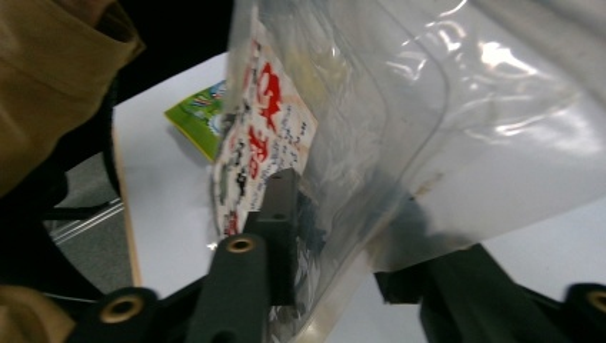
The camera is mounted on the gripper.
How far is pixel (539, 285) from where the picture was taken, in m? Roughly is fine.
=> 0.19 m
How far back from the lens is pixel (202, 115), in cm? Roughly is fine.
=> 36 cm
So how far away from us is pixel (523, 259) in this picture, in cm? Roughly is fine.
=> 20 cm
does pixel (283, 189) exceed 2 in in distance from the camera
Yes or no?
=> yes
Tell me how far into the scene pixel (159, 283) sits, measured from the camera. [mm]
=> 259 mm
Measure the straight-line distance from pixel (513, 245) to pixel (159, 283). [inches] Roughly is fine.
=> 11 in
